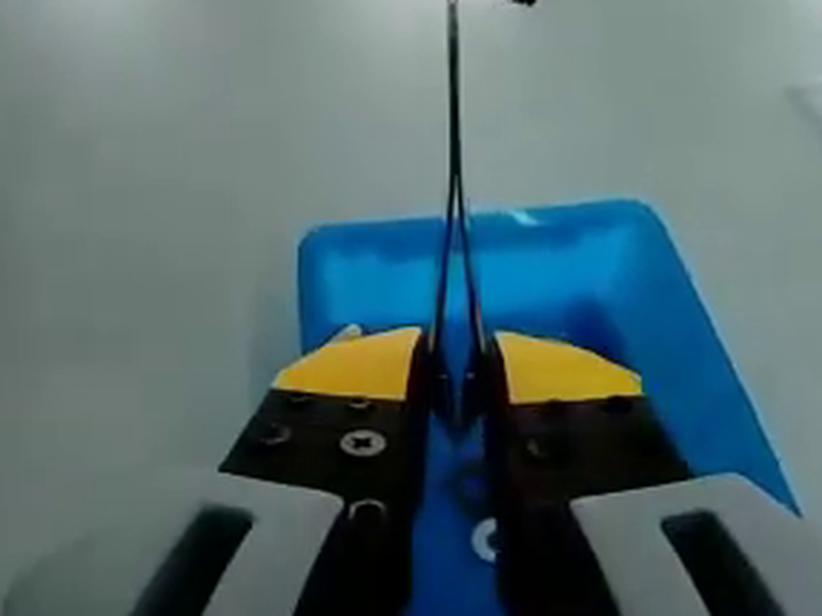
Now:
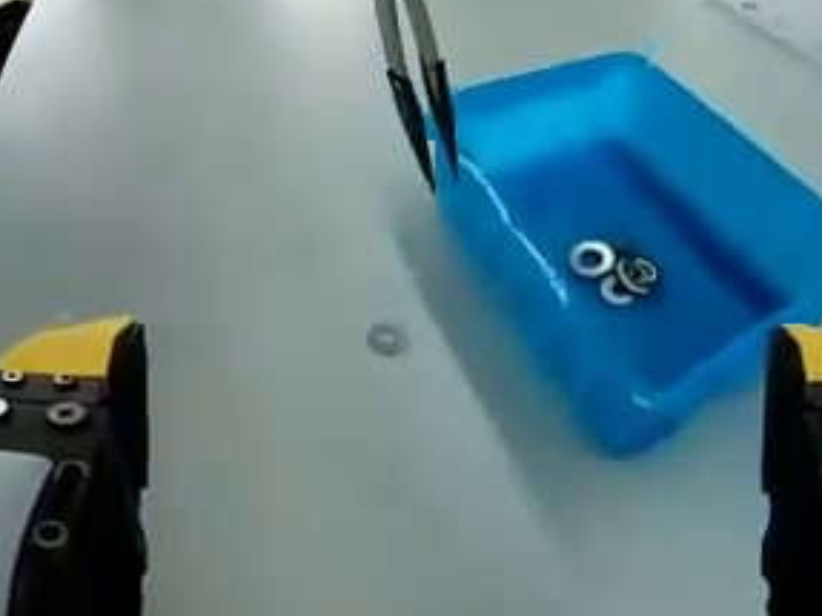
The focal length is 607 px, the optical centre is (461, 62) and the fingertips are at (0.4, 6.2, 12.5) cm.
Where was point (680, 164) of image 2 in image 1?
[647, 356]
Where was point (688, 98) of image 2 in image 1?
[682, 277]
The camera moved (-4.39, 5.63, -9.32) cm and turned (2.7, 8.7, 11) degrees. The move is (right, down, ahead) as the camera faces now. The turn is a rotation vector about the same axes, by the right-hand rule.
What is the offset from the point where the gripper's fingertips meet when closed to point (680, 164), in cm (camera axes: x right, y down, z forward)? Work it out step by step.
Match in image 1: (647, 356)
Lens distortion: too large to triangulate
Estimated depth: about 27.8 cm
Right of the camera: about 10.6 cm
Down from the camera: about 5.0 cm
From the fingertips = (right, down, depth) - fingertips = (10.6, 5.0, 27.8) - (0.4, 6.2, 12.5) = (10.2, -1.2, 15.3) cm
Would closing now pinch that exact spot? no
